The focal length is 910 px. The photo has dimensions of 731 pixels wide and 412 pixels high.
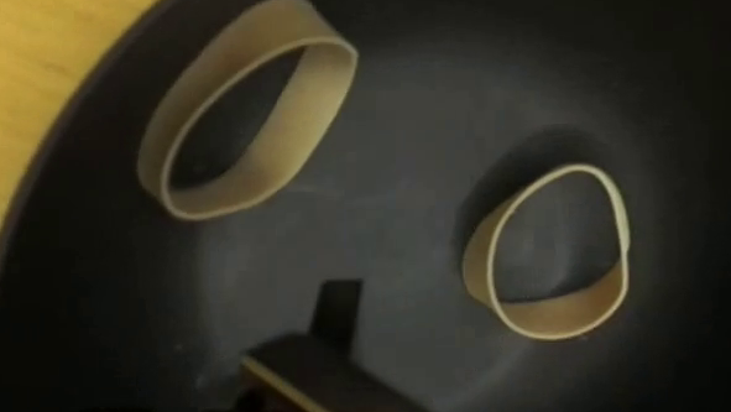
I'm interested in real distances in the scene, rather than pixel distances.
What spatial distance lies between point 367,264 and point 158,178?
6.0 centimetres

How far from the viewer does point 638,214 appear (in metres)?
0.230

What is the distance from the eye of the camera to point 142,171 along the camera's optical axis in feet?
0.582

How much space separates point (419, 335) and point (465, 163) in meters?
0.045

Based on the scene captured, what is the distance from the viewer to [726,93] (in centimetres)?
20.0

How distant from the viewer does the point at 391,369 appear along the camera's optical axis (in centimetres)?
22.8

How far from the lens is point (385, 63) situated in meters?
0.202

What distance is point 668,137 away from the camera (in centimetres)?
21.6

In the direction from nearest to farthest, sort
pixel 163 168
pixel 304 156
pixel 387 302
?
pixel 163 168, pixel 304 156, pixel 387 302

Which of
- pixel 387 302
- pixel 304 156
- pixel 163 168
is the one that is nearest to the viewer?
pixel 163 168

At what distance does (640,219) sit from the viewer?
9.07 inches

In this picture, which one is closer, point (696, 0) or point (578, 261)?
point (696, 0)

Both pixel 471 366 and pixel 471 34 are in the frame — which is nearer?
pixel 471 34

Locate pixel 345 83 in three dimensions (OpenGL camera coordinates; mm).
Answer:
(-4, 26, -191)

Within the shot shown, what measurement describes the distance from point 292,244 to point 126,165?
0.051 metres

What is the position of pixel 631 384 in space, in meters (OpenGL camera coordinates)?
(0.070, -0.047, -0.235)

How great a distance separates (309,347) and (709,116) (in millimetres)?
126

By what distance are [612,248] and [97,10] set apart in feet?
0.452

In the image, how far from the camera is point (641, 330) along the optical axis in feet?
0.774

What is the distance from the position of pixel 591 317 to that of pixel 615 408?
0.026 metres

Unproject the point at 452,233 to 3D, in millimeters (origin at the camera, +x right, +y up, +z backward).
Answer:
(21, -7, -221)

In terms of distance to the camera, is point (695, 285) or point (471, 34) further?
point (695, 285)

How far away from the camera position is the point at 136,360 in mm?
194
